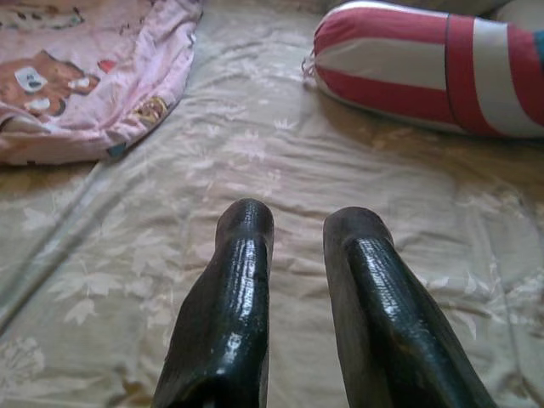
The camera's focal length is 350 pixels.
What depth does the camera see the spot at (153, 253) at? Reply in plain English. Somewhere near 0.432 meters.
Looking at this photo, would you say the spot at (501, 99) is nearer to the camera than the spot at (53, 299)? No.
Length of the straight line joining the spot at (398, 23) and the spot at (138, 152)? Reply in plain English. It's about 0.526 meters.
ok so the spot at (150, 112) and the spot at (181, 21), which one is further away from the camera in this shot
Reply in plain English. The more distant is the spot at (181, 21).
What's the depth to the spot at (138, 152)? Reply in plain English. Around 0.563 meters.
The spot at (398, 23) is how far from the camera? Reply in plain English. Around 0.626 meters.
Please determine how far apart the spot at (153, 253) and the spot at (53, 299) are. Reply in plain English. My estimate is 0.116 meters.
